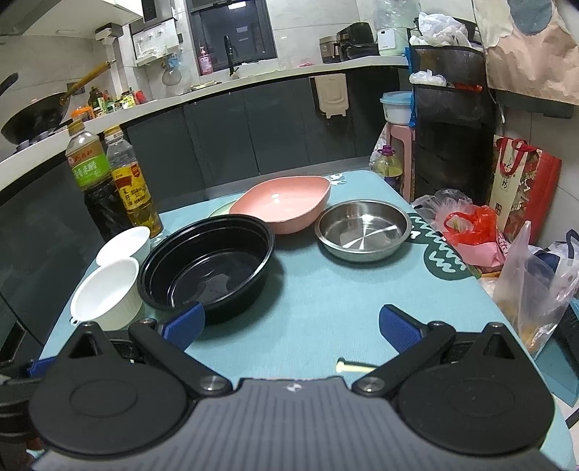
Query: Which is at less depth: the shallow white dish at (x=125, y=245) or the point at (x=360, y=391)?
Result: point at (x=360, y=391)
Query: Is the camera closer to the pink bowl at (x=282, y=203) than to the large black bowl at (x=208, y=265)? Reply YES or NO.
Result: NO.
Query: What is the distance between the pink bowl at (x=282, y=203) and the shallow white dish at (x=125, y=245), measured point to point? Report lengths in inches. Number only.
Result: 11.0
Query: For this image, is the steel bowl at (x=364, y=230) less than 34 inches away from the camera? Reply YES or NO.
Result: YES.
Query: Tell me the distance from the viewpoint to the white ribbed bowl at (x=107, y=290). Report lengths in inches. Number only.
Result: 12.2
